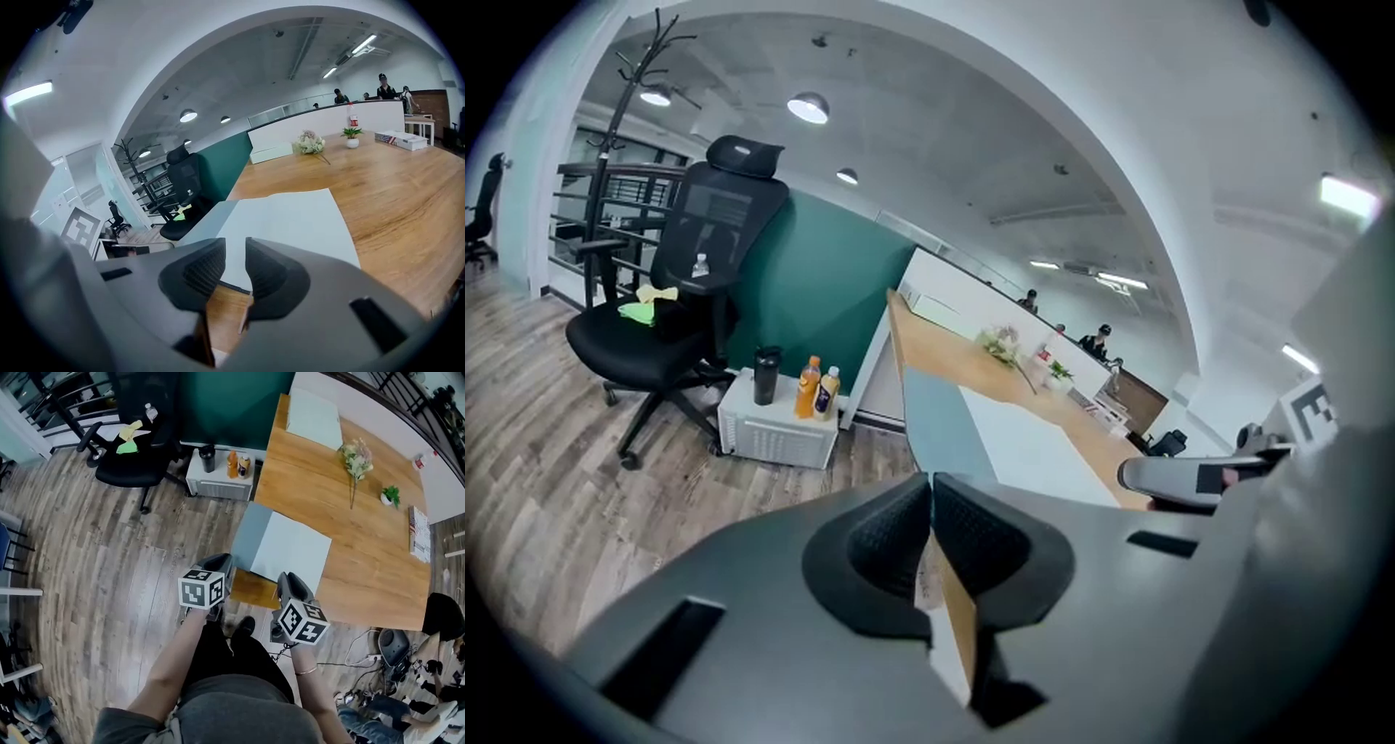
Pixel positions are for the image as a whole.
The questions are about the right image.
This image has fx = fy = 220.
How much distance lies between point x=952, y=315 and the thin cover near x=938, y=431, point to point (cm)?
51.1cm
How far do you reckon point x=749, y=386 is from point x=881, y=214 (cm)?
526.0cm
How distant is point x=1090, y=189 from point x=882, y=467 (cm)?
444.9cm
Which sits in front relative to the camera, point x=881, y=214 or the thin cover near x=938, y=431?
The thin cover near x=938, y=431
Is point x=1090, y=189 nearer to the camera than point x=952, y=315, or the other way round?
Point x=952, y=315
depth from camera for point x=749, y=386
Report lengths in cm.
68.4cm
